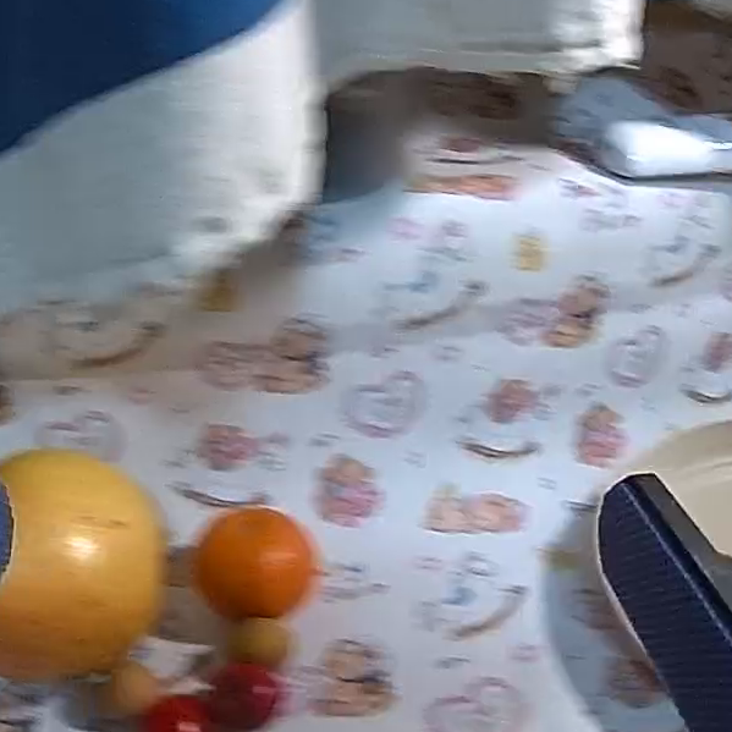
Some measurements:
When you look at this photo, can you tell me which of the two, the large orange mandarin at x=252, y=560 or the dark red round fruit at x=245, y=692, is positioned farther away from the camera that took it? large orange mandarin
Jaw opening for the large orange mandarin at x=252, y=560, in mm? 47
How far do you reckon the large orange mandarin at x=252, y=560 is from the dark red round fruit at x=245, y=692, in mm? 53
